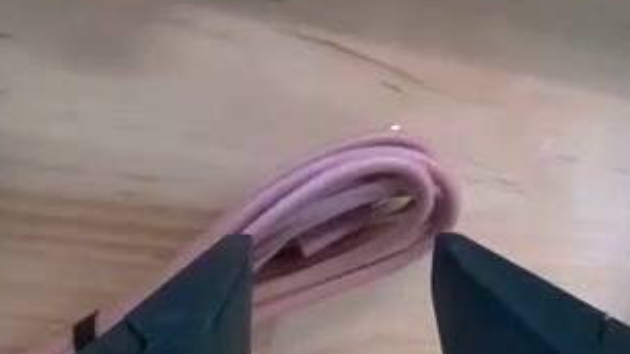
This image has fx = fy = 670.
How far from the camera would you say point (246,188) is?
5.2 inches
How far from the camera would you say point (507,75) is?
5.5 inches
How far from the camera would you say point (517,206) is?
5.7 inches
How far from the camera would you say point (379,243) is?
5.1 inches
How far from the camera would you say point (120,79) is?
4.8 inches
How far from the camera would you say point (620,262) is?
6.0 inches
